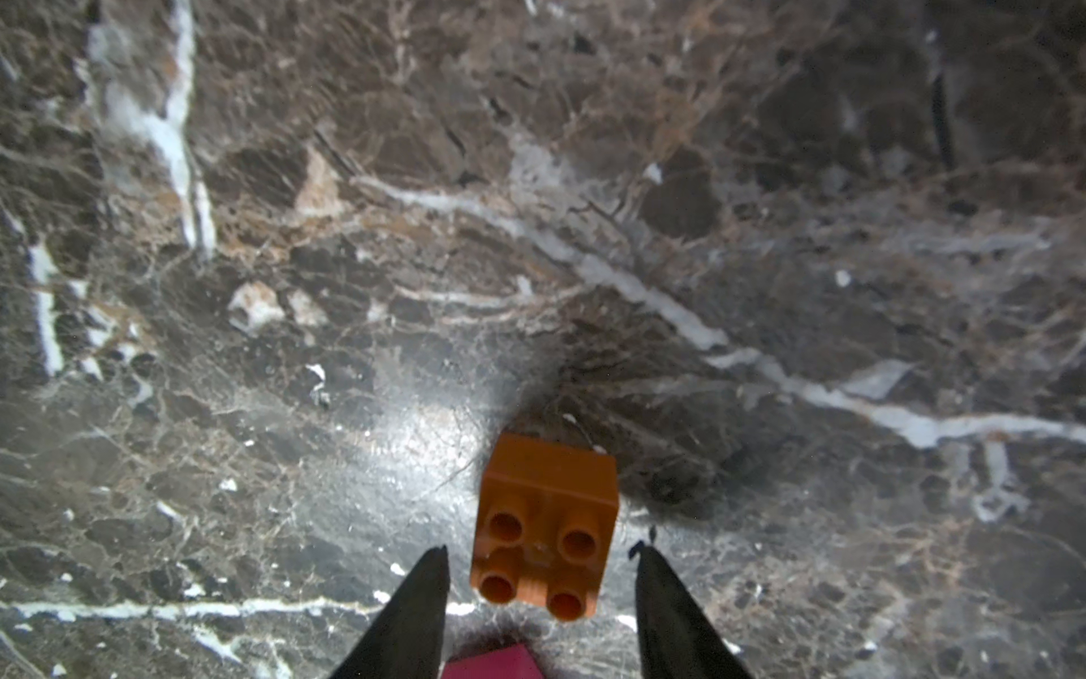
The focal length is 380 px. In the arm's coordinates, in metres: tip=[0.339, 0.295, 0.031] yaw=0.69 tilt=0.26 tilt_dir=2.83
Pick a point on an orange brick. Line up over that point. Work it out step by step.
Orange brick: at (550, 488)
Where the gripper would land: (539, 566)
Gap right in the picture: about 0.003 m
Gap up in the picture: about 0.024 m
Picture right, in the arm's axes = (cos(yaw), sin(yaw)) = (cos(0.69), sin(0.69)) = (0.771, 0.637)
Picture up, in the arm's axes = (-sin(yaw), cos(yaw)) = (-0.637, 0.771)
Move = gap right * picture right + gap up * picture up = 0.003 * (0.771, 0.637) + 0.024 * (-0.637, 0.771) = (-0.013, 0.020) m
New position = tip + move = (0.339, 0.295) + (-0.013, 0.020) = (0.326, 0.315) m
Distance to move = sqrt((-0.013)^2 + 0.020^2) = 0.024 m
Lined up to begin with (within 0.02 m)? 0.024 >= 0.02, so no
